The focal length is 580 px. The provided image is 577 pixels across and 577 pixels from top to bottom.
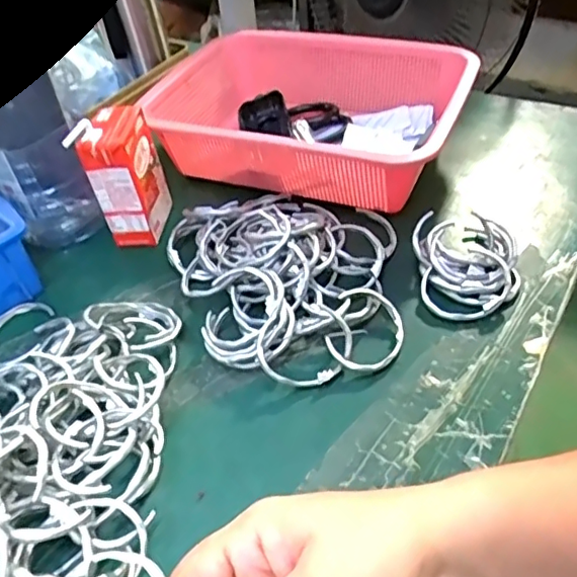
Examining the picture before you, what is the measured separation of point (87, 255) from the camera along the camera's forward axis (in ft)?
1.755

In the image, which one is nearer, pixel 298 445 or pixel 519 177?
pixel 298 445

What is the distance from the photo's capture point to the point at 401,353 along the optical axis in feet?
1.368

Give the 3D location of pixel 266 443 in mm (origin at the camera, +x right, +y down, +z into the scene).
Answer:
(-14, 102, 378)

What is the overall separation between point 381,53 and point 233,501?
46.9cm

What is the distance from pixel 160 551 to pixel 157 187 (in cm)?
32.1

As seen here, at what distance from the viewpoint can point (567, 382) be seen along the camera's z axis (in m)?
1.129

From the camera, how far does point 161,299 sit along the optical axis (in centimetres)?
48.1

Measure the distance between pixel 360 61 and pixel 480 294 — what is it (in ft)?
1.018

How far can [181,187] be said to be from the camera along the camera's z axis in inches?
23.66

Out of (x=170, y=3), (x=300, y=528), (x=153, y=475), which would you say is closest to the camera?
(x=300, y=528)

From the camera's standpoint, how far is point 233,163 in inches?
21.80

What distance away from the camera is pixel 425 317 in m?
0.439

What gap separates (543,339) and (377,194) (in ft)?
0.613

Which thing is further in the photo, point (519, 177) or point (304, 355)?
point (519, 177)

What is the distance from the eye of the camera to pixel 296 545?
0.227 m

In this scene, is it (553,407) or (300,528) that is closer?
(300,528)

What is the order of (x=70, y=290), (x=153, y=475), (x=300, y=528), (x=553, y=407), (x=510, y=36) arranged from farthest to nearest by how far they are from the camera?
1. (x=553, y=407)
2. (x=510, y=36)
3. (x=70, y=290)
4. (x=153, y=475)
5. (x=300, y=528)

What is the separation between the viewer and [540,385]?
112.0 centimetres

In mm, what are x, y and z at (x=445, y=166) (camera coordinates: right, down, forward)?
(155, -120, 567)

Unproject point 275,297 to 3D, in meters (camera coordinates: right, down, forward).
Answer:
(-0.009, 0.006, 0.421)

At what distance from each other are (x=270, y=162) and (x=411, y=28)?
351mm

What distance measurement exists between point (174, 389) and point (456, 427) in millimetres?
196
